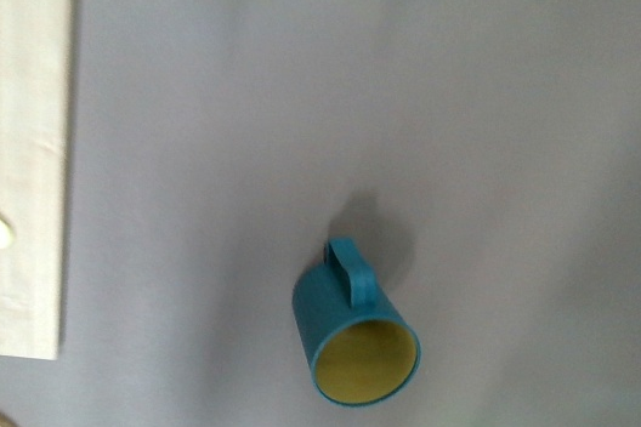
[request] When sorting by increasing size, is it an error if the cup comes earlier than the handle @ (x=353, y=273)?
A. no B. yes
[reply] B. yes
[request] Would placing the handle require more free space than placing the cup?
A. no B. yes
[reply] A. no
